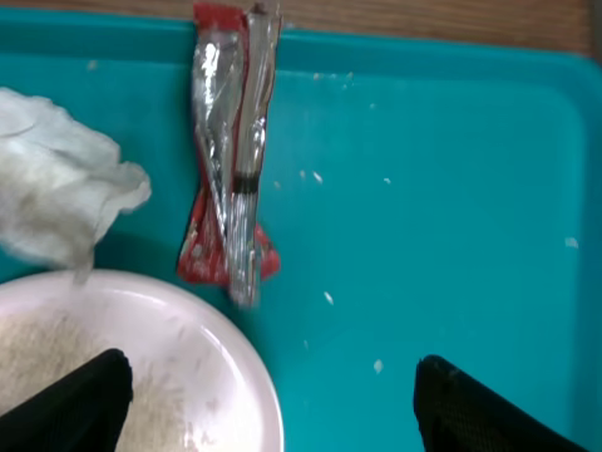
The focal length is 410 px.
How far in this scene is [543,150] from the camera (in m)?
0.26

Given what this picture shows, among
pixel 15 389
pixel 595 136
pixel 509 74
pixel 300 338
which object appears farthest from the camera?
pixel 595 136

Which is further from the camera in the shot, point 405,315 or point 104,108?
point 405,315

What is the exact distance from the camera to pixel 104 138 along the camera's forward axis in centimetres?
17.2

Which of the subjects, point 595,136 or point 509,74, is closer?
point 509,74

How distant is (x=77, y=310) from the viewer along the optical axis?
17.8cm

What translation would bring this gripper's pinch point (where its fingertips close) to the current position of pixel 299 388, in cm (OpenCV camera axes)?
(0.6, 5.7, 13.3)

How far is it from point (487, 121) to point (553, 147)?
5.2cm

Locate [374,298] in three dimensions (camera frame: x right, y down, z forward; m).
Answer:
(0.042, 0.041, 0.237)

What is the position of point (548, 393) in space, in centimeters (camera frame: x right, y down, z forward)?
(16.4, 11.2, 28.0)

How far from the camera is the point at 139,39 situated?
18.3cm

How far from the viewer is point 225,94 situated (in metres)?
0.15

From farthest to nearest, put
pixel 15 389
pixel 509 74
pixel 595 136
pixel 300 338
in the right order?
pixel 595 136 > pixel 509 74 > pixel 300 338 > pixel 15 389

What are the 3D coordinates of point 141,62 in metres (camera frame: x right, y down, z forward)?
(-0.077, -0.079, 0.191)

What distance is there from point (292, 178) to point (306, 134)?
0.081ft

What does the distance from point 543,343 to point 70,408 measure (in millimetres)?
291

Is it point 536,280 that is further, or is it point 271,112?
point 536,280

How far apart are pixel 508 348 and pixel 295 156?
18.5cm

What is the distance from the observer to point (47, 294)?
169 millimetres

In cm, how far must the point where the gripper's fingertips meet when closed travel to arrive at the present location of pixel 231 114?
9.8

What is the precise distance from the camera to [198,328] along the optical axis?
19.3cm

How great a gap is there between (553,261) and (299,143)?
0.19 meters

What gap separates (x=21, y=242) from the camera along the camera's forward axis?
14.4 cm

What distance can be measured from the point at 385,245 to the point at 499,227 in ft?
0.26

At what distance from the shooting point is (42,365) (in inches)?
7.01

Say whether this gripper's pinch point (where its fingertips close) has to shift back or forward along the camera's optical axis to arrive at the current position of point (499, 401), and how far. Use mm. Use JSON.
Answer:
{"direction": "back", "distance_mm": 23}

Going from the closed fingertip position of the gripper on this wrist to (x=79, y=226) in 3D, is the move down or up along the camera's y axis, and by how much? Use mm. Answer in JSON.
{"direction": "up", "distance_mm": 34}
